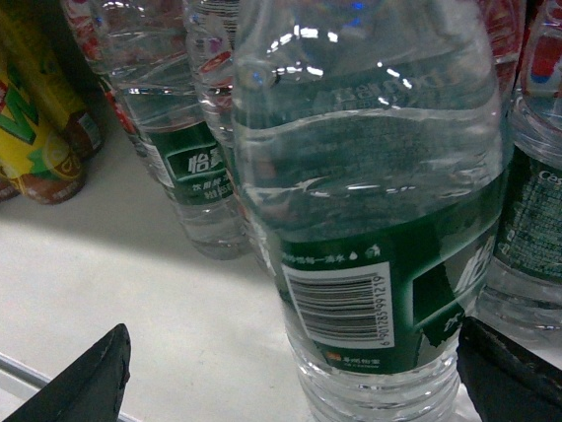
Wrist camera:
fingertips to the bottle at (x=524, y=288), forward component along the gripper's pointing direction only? around 6.6 centimetres
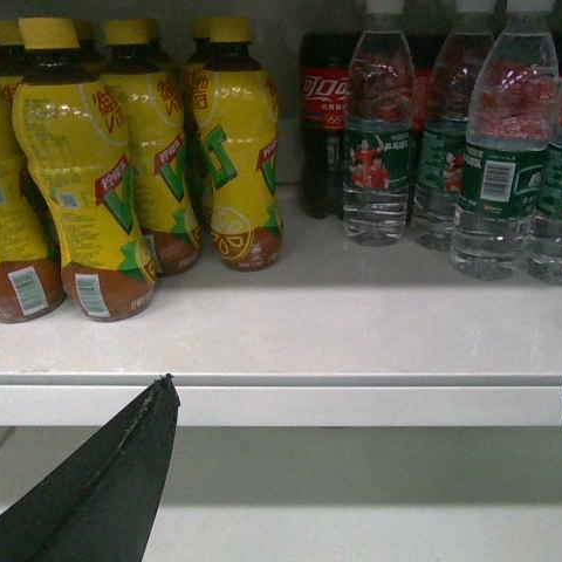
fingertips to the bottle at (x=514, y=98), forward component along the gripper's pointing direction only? around 29.4 centimetres
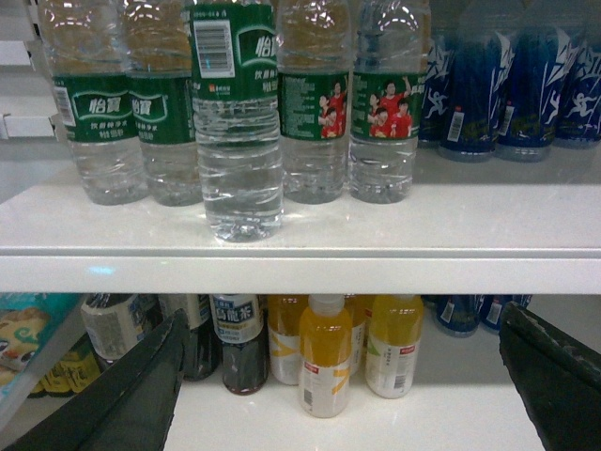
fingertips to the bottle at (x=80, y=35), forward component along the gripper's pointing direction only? around 25.2 centimetres
